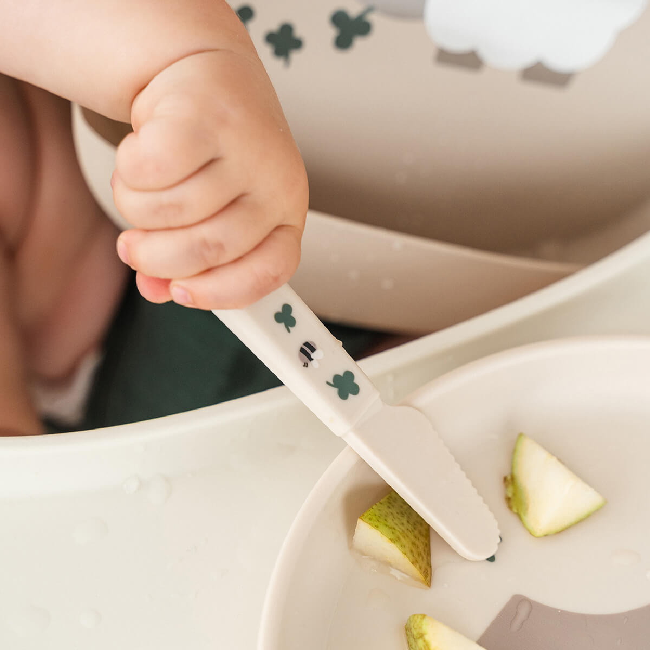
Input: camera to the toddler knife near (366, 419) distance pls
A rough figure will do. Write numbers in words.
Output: Twenty-two centimetres
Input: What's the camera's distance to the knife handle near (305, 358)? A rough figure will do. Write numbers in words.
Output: Twenty-one centimetres
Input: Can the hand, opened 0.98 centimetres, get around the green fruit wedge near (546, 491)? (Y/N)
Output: N
